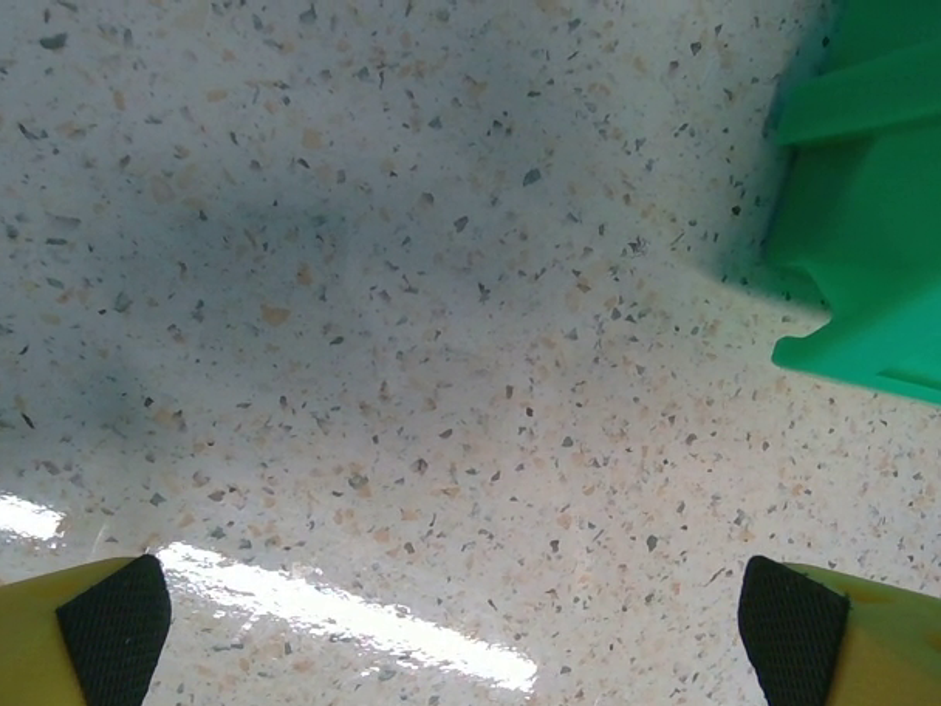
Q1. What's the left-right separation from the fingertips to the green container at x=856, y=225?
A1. right: 0.081 m

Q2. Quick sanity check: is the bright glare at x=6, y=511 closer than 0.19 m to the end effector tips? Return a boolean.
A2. true

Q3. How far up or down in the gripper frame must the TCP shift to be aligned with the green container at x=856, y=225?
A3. up: 0.044 m

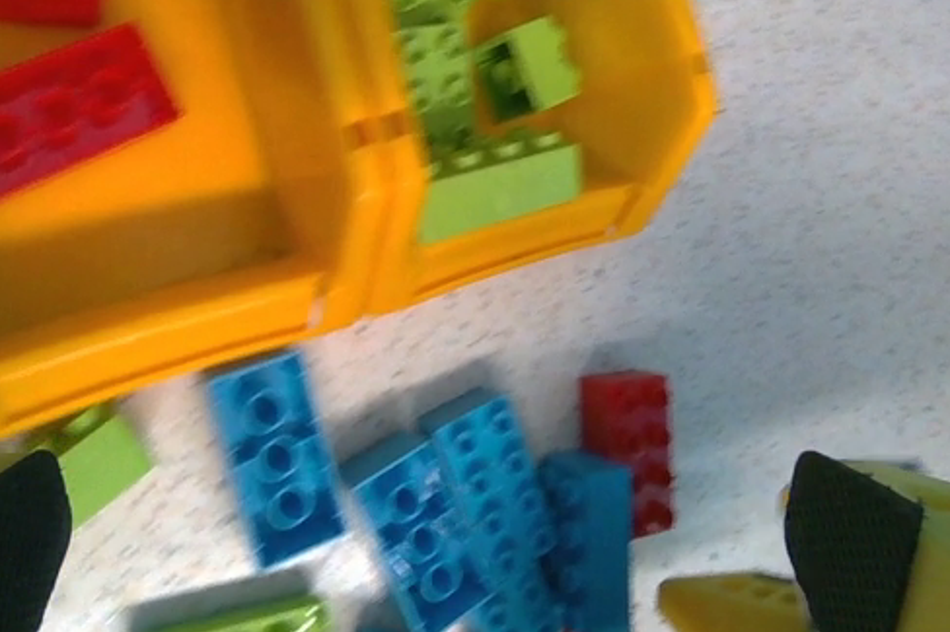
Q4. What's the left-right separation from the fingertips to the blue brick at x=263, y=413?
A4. left: 0.052 m

